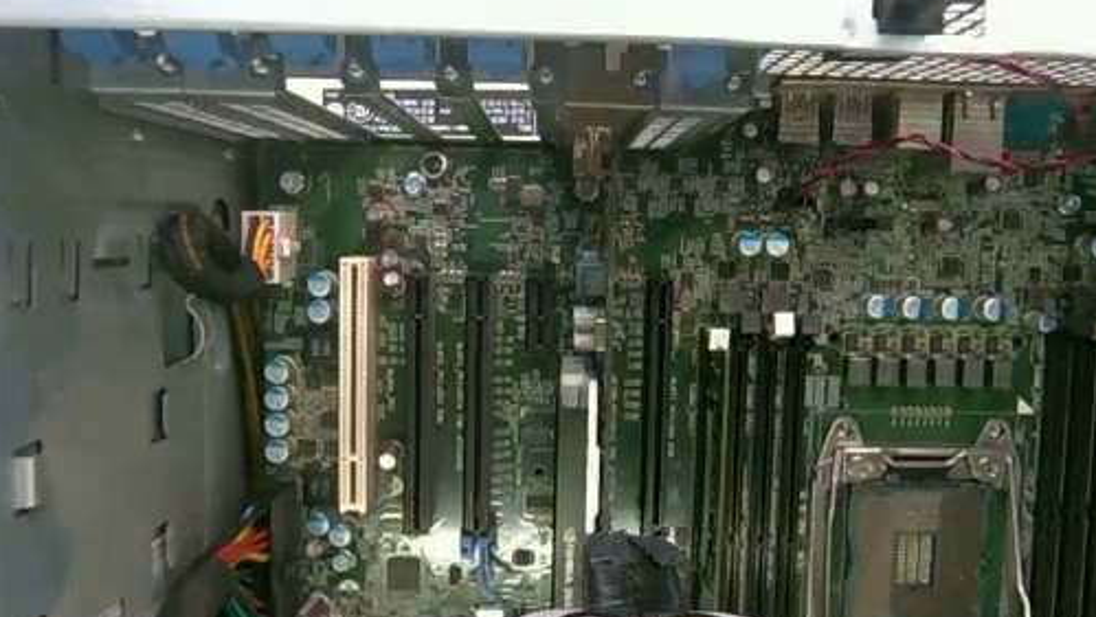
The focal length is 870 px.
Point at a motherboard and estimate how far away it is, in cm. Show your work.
Position in the image: (754, 345)
Edges: (266, 360), (1043, 385)
Size in the image = √((1043 − 266)² + (385 − 360)²) = 777 px
Actual size ≈ 27.2 cm
Depth = focal length × actual size ÷ size in the image = 870 × 27.2 ÷ 777 = 30.5 cm
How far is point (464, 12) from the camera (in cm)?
14.5
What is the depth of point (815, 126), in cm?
28.4
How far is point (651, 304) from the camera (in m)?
0.298
